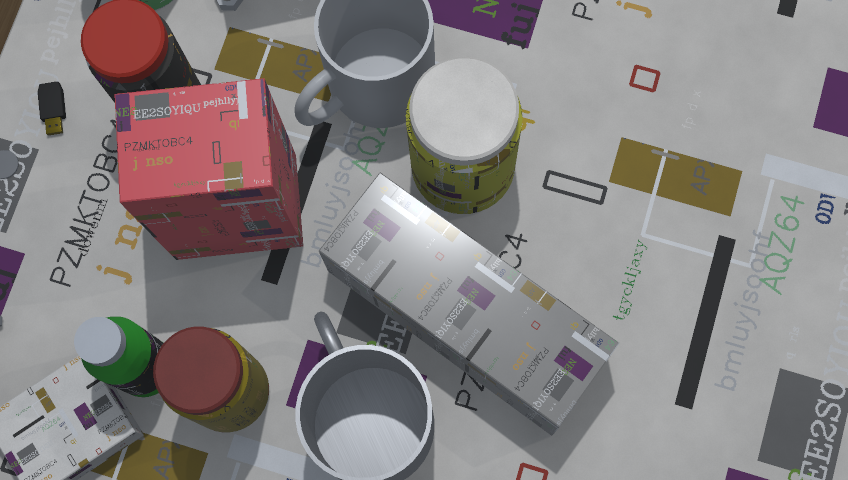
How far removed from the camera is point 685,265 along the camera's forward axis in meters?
0.928

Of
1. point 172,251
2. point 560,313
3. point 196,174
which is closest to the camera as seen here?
point 196,174

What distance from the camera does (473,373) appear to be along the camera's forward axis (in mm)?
887

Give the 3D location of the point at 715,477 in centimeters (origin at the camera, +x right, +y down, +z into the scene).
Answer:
(20.7, 16.8, 89.1)

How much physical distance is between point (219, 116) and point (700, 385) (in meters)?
0.393

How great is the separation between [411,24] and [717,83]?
238 millimetres

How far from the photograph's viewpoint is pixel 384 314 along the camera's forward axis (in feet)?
3.033

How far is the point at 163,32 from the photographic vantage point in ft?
2.730

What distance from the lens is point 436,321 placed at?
853mm

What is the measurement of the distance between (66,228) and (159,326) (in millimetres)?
105

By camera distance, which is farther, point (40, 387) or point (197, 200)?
point (40, 387)

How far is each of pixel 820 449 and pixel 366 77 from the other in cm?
41.5

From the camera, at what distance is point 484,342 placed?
0.848 metres

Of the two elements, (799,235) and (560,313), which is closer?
(560,313)

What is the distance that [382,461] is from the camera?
0.895 meters

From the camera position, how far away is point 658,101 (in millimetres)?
958

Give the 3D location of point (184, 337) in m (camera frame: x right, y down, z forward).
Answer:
(-0.153, 0.062, 0.803)
